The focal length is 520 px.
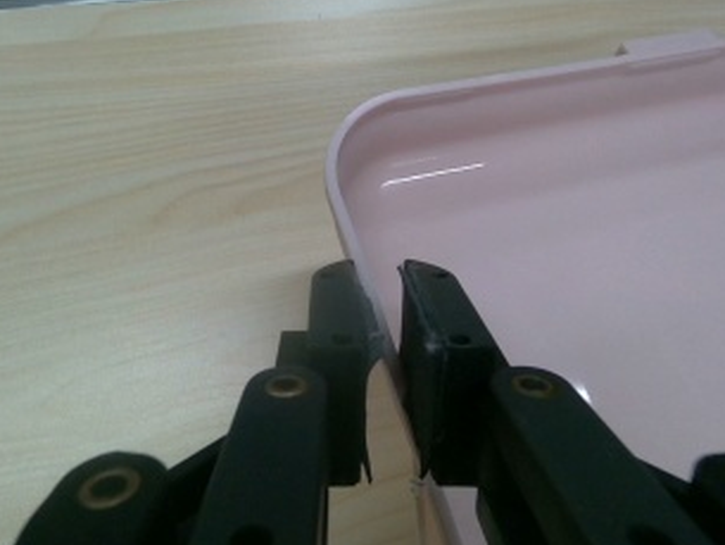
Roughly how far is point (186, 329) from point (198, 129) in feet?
0.290

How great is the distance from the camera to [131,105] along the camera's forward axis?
0.219m

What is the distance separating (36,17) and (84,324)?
143mm

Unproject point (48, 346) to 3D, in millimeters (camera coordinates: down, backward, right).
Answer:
(28, -185, -118)

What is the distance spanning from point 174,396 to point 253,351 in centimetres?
3.4

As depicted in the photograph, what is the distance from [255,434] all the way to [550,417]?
3.7cm

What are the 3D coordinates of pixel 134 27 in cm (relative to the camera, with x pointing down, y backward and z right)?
(-11.3, -23.0, -10.5)

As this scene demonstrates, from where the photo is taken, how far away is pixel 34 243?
0.194m

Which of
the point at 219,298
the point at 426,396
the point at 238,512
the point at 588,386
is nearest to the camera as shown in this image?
the point at 238,512

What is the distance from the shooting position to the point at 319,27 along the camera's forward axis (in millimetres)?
250

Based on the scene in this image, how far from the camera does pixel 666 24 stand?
29.7 cm

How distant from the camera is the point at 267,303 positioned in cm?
20.7

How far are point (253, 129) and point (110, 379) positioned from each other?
120mm

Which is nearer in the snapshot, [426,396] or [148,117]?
[426,396]

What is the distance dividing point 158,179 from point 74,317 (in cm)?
6.5

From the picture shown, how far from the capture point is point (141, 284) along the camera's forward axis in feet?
0.652

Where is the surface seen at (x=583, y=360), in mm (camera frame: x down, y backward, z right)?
(28, -170, 71)

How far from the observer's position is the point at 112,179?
20.8 cm

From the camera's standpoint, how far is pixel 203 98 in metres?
0.227

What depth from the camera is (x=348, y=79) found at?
0.245 metres

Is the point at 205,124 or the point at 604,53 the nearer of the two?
the point at 205,124

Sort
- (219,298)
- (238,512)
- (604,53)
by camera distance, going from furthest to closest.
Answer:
(604,53) > (219,298) > (238,512)

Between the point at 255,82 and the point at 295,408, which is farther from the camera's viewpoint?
the point at 255,82
